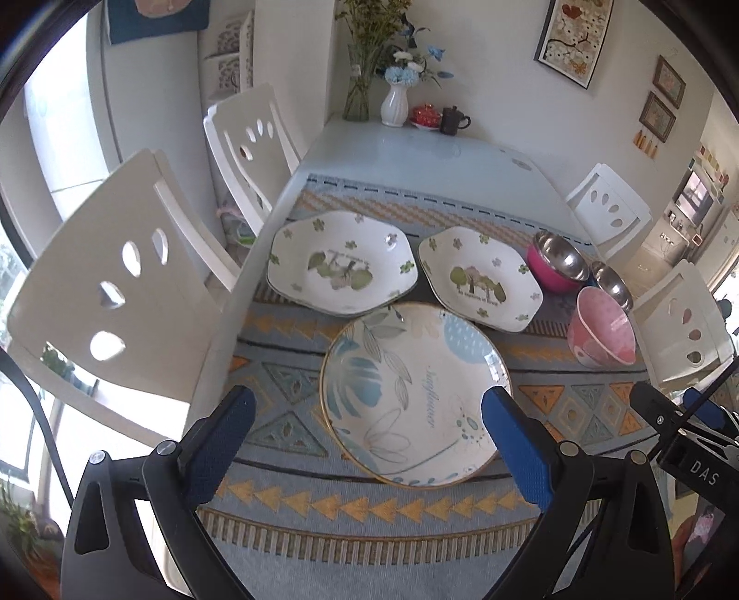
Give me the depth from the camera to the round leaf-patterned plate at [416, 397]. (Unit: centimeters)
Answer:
It's 27.8 cm away.
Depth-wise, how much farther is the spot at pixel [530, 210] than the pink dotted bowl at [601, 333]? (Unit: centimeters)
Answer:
Something like 23.4 cm.
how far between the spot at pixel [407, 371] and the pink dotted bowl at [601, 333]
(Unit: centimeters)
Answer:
I get 35.3 cm.
